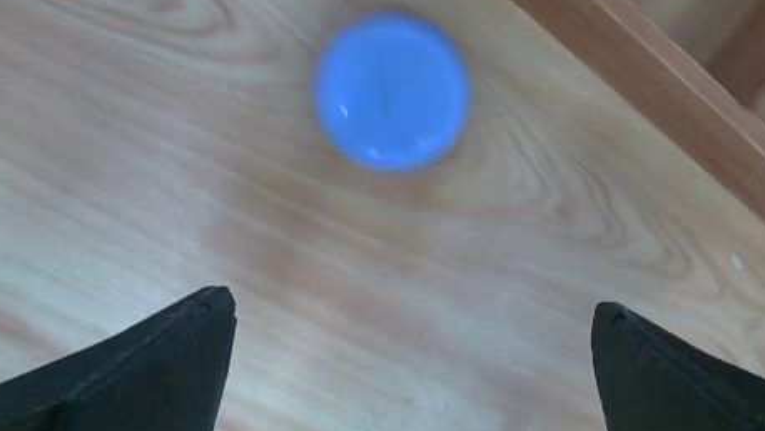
[INFO] the blue case at pixel (390, 91) sideways correction: 0.8 centimeters left
[INFO] tool tip to the blue case at pixel (390, 91) along axis: 7.9 centimeters
